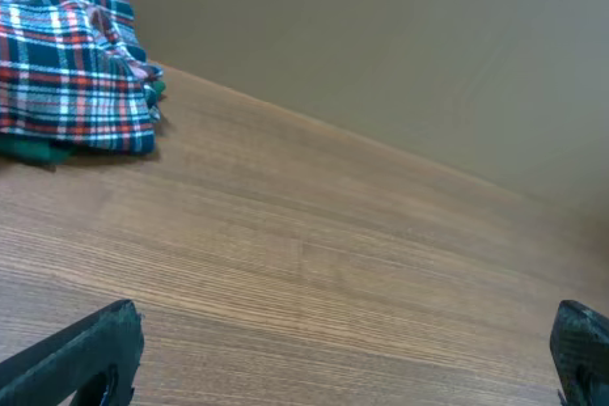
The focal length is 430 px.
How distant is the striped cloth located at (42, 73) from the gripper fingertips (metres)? Estimated at 0.331m.
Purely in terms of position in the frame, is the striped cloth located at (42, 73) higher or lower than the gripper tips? In the frame, the striped cloth located at (42, 73) appears higher than the gripper tips.
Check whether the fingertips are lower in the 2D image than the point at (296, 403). No.
